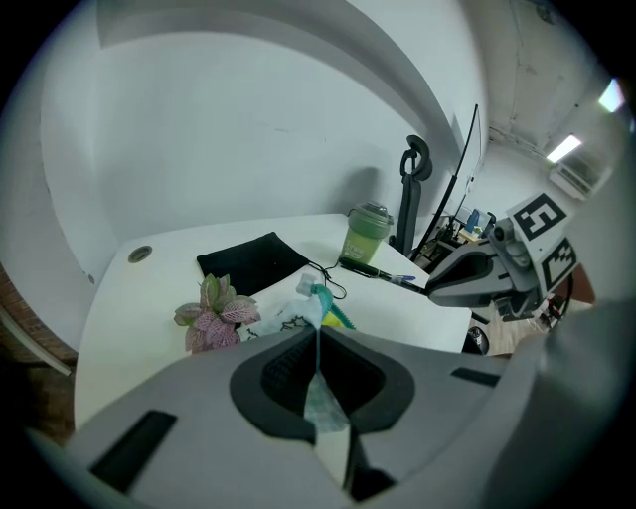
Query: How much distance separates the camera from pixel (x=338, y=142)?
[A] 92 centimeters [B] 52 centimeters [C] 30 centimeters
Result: B
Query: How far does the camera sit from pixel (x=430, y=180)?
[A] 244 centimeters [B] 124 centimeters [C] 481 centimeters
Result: B
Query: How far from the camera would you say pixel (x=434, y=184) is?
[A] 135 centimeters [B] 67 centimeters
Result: A
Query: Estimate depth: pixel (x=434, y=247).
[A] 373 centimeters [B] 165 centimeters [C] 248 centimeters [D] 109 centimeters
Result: C
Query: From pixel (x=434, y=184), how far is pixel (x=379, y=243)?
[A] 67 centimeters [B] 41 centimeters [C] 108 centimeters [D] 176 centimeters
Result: D
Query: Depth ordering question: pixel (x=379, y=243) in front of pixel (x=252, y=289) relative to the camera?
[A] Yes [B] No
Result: B
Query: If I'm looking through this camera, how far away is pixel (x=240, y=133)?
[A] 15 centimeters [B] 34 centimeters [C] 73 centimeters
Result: B
